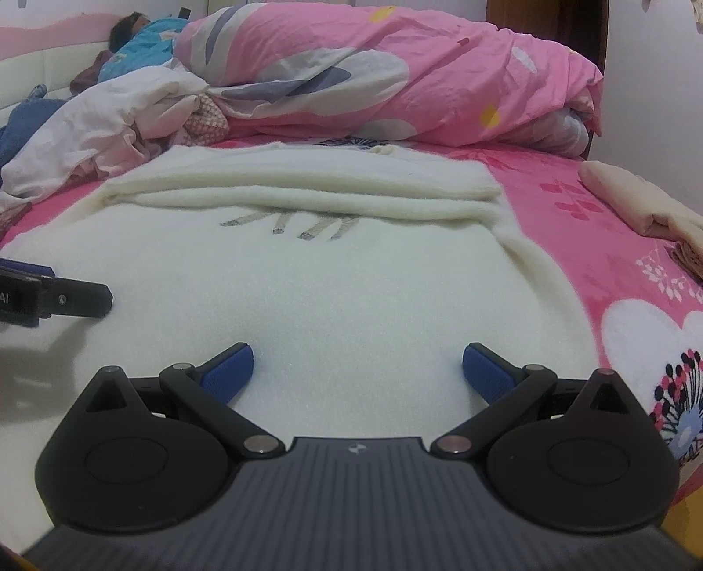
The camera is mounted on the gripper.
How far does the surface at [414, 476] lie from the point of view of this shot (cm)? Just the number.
4.9
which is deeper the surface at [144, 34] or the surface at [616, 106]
surface at [616, 106]
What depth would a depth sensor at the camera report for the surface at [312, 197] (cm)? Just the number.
24.9
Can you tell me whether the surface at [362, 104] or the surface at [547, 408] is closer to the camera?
surface at [547, 408]
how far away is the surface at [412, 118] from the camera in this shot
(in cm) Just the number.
51.0
